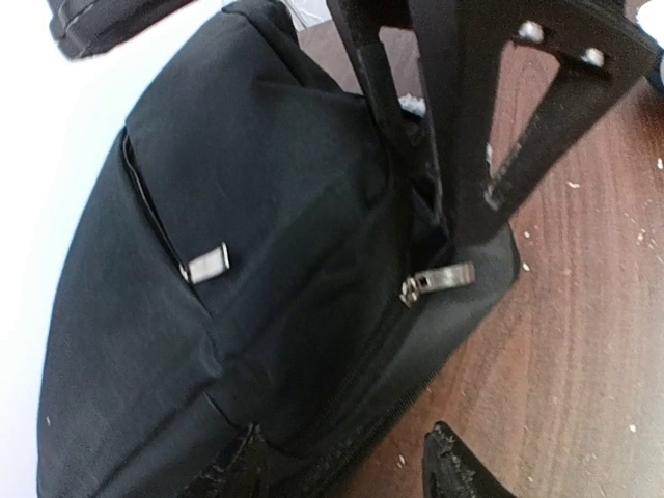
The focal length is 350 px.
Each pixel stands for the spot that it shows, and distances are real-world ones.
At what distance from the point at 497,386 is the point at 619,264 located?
0.098 m

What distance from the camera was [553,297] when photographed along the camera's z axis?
0.551 ft

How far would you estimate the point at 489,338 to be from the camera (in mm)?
178

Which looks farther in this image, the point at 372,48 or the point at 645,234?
the point at 645,234

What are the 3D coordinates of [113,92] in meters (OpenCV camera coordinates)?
(-0.300, -0.220, 0.360)

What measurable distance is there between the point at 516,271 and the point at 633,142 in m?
0.132

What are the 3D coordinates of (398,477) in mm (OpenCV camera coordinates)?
(32, 120, 166)

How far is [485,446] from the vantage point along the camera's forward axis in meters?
0.152

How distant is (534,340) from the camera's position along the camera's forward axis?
16.4 centimetres

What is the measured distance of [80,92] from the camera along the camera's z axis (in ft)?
1.058

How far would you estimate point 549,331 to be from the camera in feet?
0.531

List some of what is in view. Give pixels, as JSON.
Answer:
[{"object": "student bag", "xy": [260, 260]}]

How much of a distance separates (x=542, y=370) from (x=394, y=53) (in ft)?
1.190

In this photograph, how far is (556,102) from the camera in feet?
0.239

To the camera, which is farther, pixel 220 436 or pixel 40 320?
pixel 40 320

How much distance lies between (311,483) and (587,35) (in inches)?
9.05

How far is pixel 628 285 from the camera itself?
0.480 feet

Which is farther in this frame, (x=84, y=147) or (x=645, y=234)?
(x=84, y=147)
